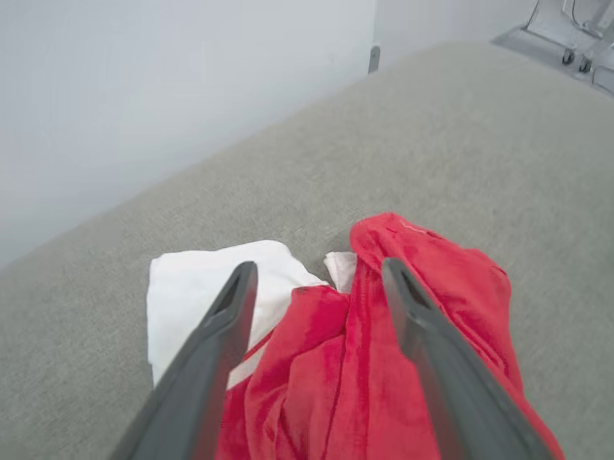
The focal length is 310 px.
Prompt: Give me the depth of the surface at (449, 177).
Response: Roughly 11.9 in from the viewpoint.

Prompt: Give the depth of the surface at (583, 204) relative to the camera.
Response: Looks like 11.2 in.

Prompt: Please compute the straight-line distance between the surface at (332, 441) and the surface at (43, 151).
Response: That's roughly 16.0 in.

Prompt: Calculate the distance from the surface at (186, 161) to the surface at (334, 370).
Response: The distance is about 15.9 in.

